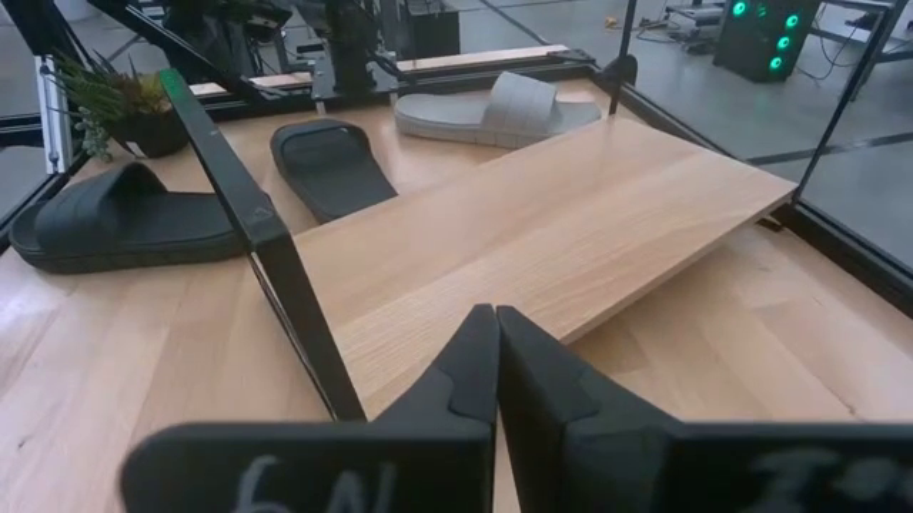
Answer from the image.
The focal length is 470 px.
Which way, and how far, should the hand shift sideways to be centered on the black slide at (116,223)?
About 29.8 centimeters to the left, I think.
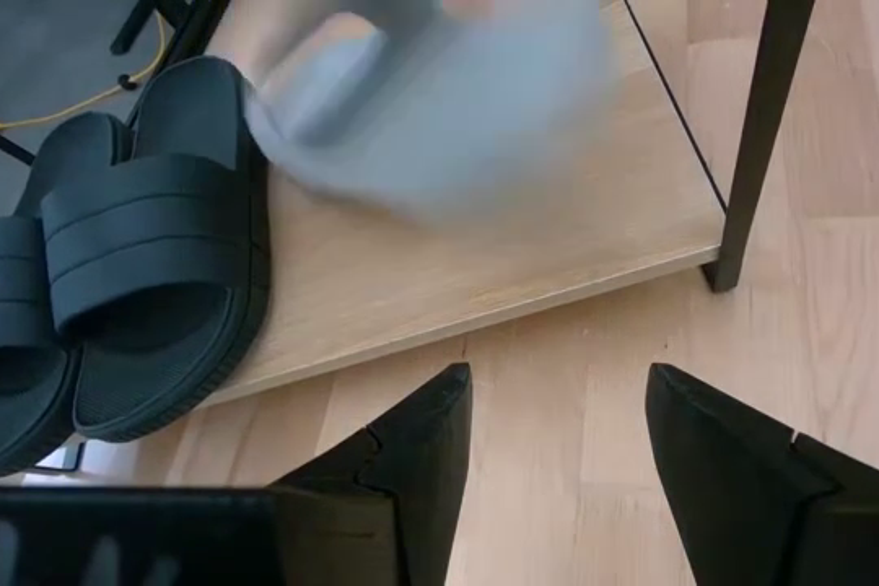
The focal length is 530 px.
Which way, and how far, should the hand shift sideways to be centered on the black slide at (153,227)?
About 17.3 centimeters to the left, I think.
